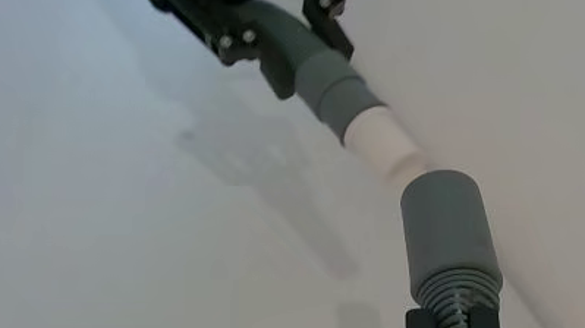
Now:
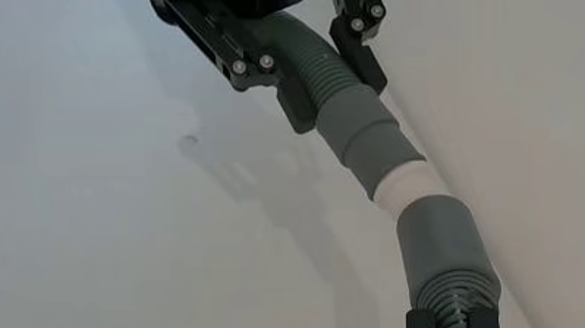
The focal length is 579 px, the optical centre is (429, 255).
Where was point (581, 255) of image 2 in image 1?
[549, 215]
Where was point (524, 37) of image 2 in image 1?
[483, 24]
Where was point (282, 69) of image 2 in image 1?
[262, 41]
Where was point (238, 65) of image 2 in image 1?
[224, 40]
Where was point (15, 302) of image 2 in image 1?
[39, 268]
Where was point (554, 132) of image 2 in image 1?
[517, 106]
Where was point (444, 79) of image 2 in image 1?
[415, 70]
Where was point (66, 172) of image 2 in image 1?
[75, 160]
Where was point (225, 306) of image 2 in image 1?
[225, 266]
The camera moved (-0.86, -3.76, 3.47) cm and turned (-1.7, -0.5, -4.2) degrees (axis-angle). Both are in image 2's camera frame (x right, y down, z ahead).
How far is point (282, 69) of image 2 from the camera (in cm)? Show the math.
In image 1: (262, 41)
Lens distortion: small
With the camera's turn undone = (262, 41) rotated by (1.7, 0.5, 4.2) degrees = (282, 10)
Shift in y = 10 - 69 = -59 px
Pixels from centre = 10 - 255 = -245 px
Depth = (focal length * move down - pixels from centre * move ahead) / shift = (579 * (-3.76) - (-245) * 3.47) / (-59) = (-2177.04 - (-850.15)) / (-59) = -1326.89 / (-59) = 22.5 cm
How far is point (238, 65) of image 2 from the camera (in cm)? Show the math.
In image 1: (224, 40)
Lens distortion: small
With the camera's turn undone = (224, 40) rotated by (1.7, 0.5, 4.2) degrees = (244, 6)
Shift in y = 6 - 65 = -59 px
Pixels from centre = 6 - 255 = -249 px
Depth = (focal length * move down - pixels from centre * move ahead) / shift = (579 * (-3.76) - (-249) * 3.47) / (-59) = (-2177.04 - (-864.03)) / (-59) = -1313.01 / (-59) = 22.3 cm
